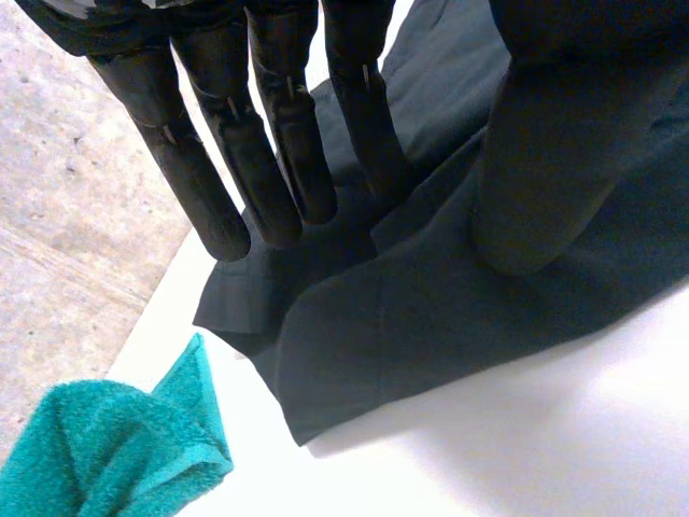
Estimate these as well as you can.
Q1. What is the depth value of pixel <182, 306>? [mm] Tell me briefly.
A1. Seen from the camera, pixel <182, 306> lies at a depth of 394 mm.

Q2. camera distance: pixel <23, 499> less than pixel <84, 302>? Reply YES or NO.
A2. YES

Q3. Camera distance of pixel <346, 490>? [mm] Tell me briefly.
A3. Along the camera's viewing axis, pixel <346, 490> is 145 mm out.

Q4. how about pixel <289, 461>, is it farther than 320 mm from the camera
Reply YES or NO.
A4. NO

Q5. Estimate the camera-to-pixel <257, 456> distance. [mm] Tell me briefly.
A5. Pixel <257, 456> sits 186 mm from the camera.

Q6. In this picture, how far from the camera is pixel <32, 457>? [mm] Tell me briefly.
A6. The camera sees pixel <32, 457> at a depth of 214 mm.

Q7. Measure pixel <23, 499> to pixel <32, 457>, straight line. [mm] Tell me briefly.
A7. Pixel <23, 499> and pixel <32, 457> sit about 19 mm from each other.

